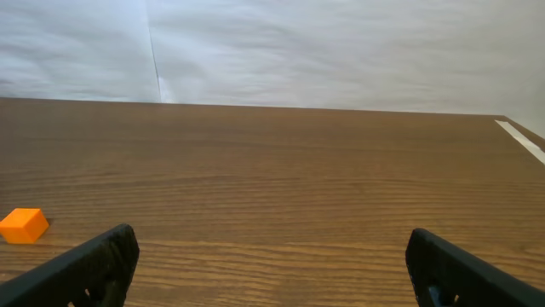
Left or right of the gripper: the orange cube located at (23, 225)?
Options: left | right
left

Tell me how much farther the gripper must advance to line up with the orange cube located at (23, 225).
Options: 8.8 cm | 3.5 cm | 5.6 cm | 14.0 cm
14.0 cm

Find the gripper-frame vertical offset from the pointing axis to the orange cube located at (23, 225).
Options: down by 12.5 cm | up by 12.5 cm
down by 12.5 cm

